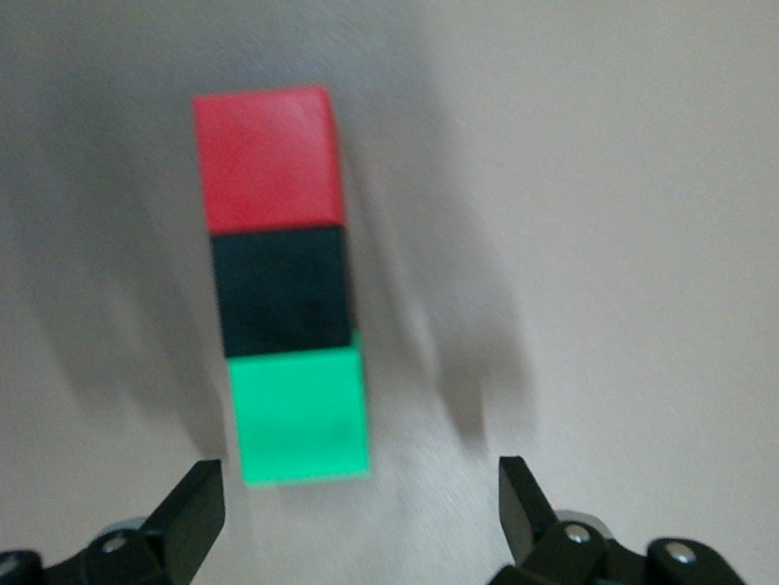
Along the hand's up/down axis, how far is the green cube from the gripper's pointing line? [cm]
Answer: 3.6 cm up
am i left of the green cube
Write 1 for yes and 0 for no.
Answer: 0
